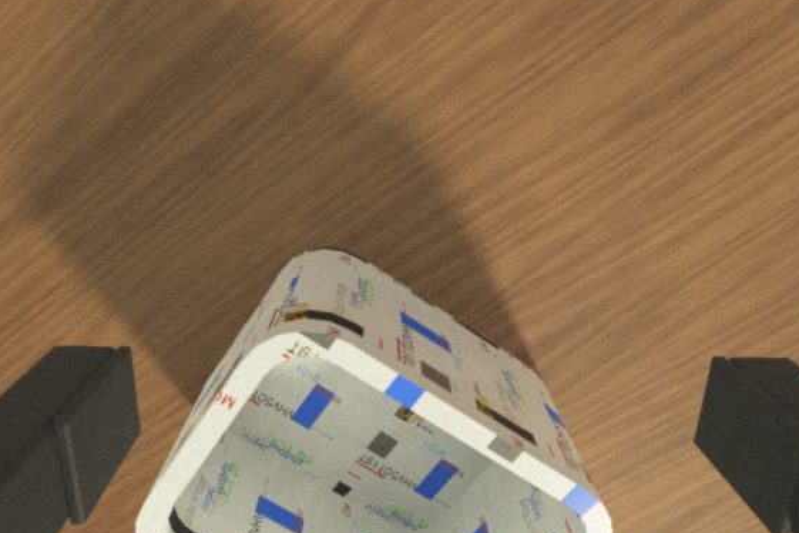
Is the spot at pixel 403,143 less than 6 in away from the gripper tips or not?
Yes.

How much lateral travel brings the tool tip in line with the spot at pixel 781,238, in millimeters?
About 122 mm right.

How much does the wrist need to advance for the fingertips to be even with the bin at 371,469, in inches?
3.6 in along the approach axis.

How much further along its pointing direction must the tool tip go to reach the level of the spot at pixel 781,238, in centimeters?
Roughly 9.1 cm ahead of the tips.

